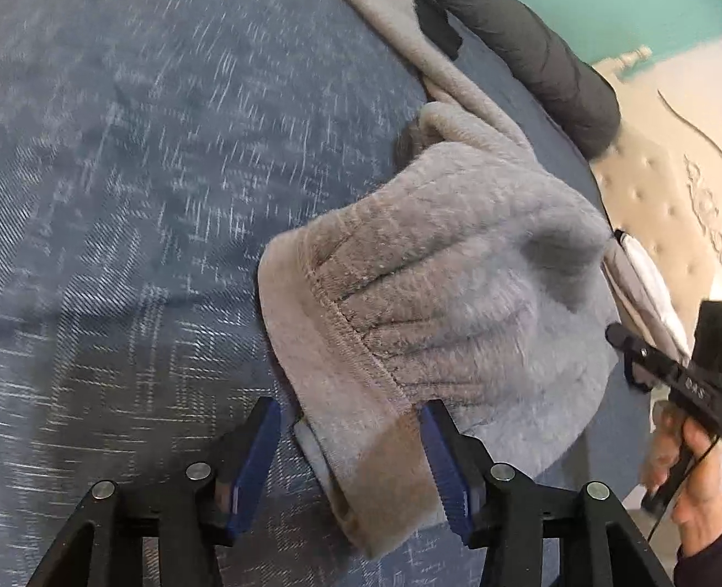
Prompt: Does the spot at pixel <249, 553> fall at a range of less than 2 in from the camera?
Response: no

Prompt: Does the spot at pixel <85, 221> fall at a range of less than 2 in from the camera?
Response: no

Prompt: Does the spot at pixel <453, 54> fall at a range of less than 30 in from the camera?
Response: yes

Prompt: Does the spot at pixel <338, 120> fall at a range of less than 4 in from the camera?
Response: no

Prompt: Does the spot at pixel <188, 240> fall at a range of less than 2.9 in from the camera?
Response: no

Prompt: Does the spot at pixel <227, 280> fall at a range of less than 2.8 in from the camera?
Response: no

